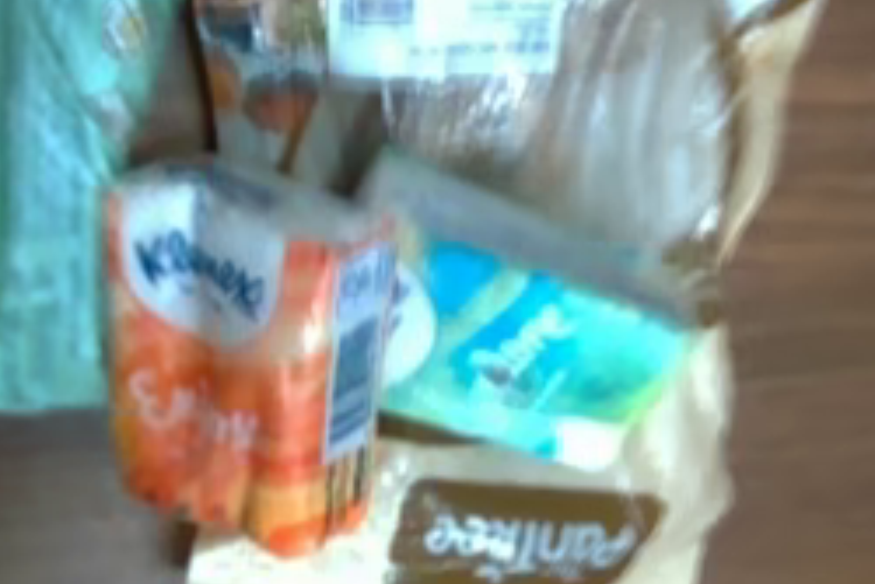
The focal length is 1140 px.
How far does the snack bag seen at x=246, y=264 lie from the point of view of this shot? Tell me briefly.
20.4 cm, roughly.
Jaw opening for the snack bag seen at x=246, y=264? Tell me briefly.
Probably around 5.3 cm.
